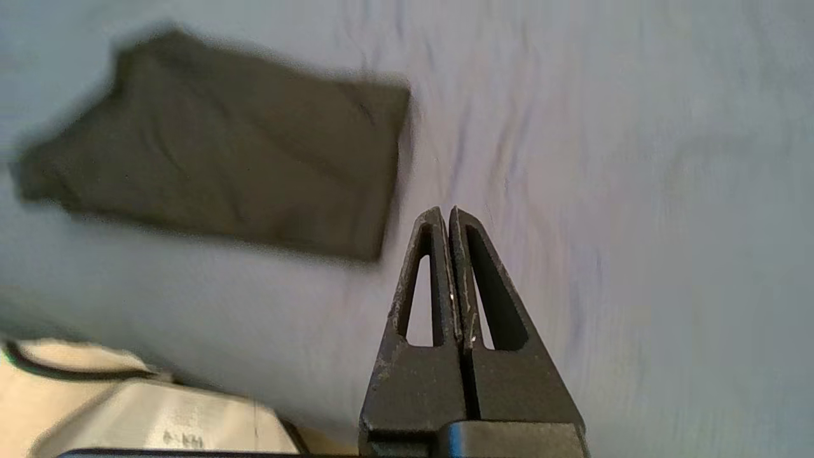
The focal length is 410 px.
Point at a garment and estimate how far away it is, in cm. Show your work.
Pixel: (236, 147)
Opposite edges: (83, 114), (395, 166)
Size in pixels = √((395 - 83)² + (166 - 114)²) = 316 px
Physical size ≈ 33.7 cm
Distance = focal length · physical size / size in pixels = 410 · 33.7 / 316 = 43.7 cm
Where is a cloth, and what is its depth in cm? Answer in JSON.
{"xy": [612, 113], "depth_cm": 48.0}
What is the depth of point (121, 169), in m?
0.395
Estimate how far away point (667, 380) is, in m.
0.349
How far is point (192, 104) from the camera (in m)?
0.449
